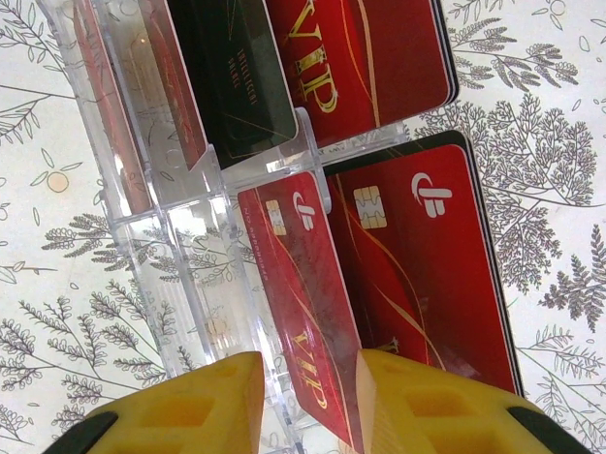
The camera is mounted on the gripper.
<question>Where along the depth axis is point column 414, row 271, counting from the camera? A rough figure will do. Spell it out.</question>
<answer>nine centimetres</answer>
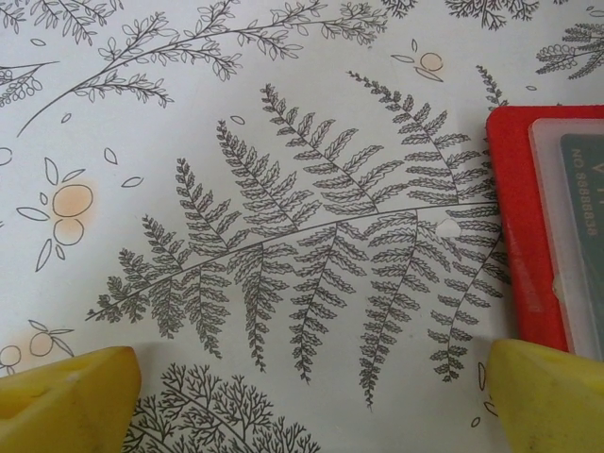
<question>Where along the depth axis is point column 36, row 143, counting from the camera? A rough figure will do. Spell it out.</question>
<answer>twelve centimetres</answer>
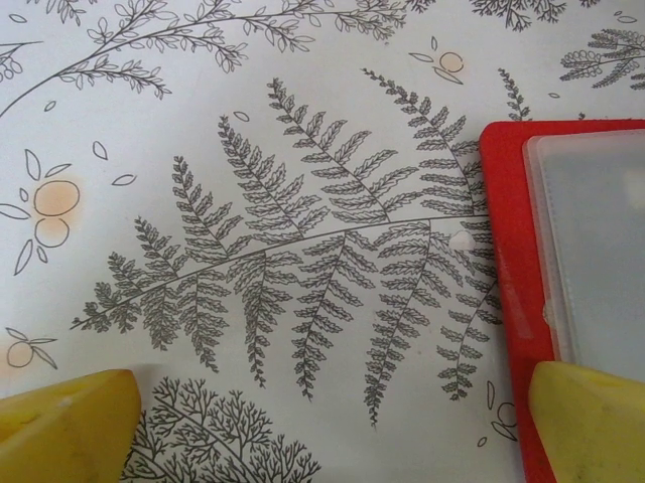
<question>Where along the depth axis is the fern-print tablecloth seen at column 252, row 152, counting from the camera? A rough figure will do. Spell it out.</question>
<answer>twelve centimetres</answer>
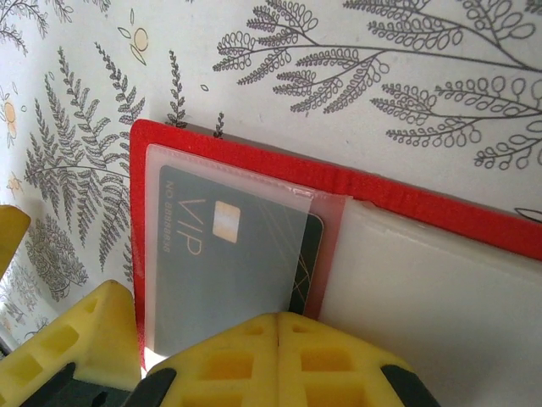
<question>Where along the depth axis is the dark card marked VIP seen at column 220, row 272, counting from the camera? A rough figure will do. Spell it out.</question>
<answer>ten centimetres</answer>
